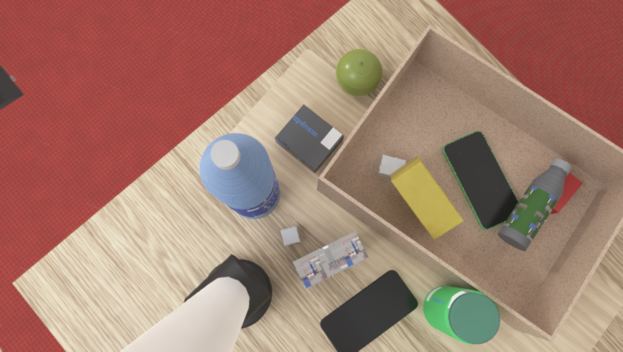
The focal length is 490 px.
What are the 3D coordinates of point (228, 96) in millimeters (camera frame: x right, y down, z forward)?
(-261, -252, 1542)

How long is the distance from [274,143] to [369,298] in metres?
0.308

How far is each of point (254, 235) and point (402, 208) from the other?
0.833 ft

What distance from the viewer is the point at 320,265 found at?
658mm

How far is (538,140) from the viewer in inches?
33.46

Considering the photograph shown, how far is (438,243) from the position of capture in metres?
0.819

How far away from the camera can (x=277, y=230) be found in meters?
0.824

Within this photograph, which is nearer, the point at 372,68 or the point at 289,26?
the point at 372,68

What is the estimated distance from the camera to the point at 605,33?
5.226 feet

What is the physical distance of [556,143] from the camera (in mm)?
821

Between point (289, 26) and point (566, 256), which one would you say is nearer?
point (566, 256)

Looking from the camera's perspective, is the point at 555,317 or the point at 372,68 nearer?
the point at 555,317

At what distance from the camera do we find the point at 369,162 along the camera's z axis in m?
0.842

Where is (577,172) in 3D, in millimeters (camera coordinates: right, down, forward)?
(460, -6, 843)

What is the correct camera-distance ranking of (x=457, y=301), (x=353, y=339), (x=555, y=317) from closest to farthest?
1. (x=457, y=301)
2. (x=555, y=317)
3. (x=353, y=339)

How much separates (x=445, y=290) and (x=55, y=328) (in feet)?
2.050

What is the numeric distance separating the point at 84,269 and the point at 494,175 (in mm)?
706

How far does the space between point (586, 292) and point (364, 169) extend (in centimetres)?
42.1

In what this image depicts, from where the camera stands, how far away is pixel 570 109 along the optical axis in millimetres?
1546

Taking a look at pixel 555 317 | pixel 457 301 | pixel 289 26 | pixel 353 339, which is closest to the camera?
pixel 457 301

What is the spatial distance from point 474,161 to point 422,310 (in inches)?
10.49

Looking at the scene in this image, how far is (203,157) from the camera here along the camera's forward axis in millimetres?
598

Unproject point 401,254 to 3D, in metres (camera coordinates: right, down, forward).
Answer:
(0.151, 0.132, 0.818)
